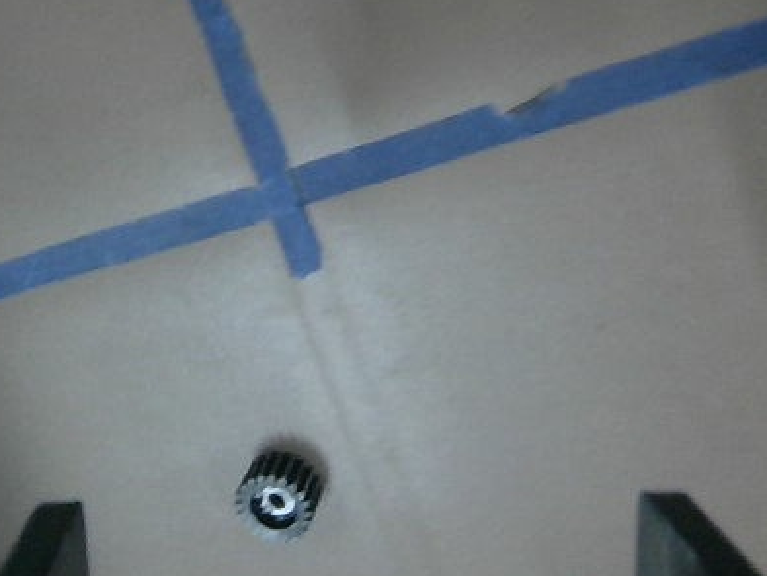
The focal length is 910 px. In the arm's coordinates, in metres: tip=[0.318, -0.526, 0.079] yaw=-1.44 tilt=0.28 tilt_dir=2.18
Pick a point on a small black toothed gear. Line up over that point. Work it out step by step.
Small black toothed gear: pixel (278, 493)
Spot straight below the gripper: (409, 342)
Error right in the picture ≈ -0.037 m
Error up in the picture ≈ -0.048 m
Picture right, in the arm's axes = (cos(yaw), sin(yaw)) = (cos(-1.44), sin(-1.44)) = (0.130, -0.991)
Picture up, in the arm's axes = (-sin(yaw), cos(yaw)) = (0.991, 0.130)
Move = error right · picture right + error up · picture up = -0.037 · (0.130, -0.991) + (-0.048) · (0.991, 0.130) = (-0.052, 0.030) m
Goal = tip + move = (0.318, -0.526) + (-0.052, 0.030) = (0.266, -0.496) m
Length of the move = √((-0.052)² + 0.030²) = 0.060 m
Lined up already (within 0.02 m)? 0.060 ≥ 0.02, so no
